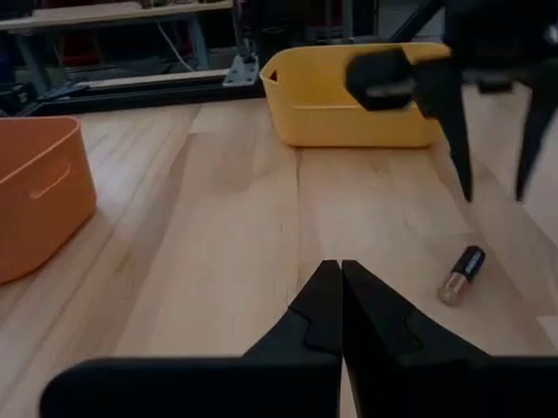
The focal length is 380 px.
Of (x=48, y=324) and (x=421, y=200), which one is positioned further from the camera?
(x=421, y=200)

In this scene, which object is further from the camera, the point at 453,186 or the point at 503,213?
the point at 453,186

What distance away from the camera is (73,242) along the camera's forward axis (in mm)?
325

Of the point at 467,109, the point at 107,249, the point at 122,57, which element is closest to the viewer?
the point at 107,249

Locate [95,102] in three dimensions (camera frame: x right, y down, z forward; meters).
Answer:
(-0.282, -0.164, 0.599)

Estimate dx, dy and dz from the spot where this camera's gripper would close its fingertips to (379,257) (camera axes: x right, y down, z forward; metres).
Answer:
(0.056, 0.015, 0.160)

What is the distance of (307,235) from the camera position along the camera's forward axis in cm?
29.8

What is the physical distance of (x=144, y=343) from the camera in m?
0.231

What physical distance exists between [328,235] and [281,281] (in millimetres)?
59

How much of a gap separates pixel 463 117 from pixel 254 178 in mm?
209

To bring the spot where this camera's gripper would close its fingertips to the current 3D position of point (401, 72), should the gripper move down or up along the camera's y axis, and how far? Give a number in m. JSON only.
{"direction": "up", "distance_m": 0.109}

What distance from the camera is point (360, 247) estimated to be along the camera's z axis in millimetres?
279

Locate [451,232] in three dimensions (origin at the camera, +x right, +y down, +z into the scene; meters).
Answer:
(0.133, 0.018, 0.281)

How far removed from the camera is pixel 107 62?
3.180 metres

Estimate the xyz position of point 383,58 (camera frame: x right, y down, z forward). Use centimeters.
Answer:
(6.8, -9.8, 24.2)

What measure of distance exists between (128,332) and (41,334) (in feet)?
0.188

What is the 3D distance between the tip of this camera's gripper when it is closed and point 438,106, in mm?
170

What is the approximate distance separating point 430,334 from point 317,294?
26 mm

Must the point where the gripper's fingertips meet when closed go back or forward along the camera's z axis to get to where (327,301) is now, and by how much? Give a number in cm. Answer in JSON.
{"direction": "back", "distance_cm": 3.1}

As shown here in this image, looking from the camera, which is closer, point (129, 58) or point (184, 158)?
point (184, 158)

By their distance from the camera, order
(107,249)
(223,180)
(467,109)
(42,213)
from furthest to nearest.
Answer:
(467,109), (223,180), (107,249), (42,213)

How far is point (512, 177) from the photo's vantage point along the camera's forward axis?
33.4 centimetres

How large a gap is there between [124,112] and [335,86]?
1.063ft

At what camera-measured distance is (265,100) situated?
56.8 centimetres

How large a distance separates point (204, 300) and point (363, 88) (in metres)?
0.181

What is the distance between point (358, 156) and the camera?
0.394 metres

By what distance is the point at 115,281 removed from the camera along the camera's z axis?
10.96 inches
